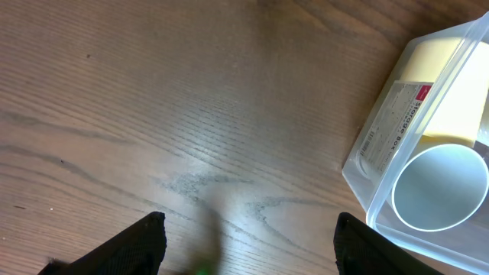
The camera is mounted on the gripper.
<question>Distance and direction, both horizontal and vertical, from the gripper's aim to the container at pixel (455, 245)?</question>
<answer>right by 197 millimetres, then down by 120 millimetres</answer>
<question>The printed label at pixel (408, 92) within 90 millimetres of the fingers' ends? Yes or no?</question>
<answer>no</answer>
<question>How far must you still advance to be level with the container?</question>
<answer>93 millimetres</answer>
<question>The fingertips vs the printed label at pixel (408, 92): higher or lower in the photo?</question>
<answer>lower</answer>
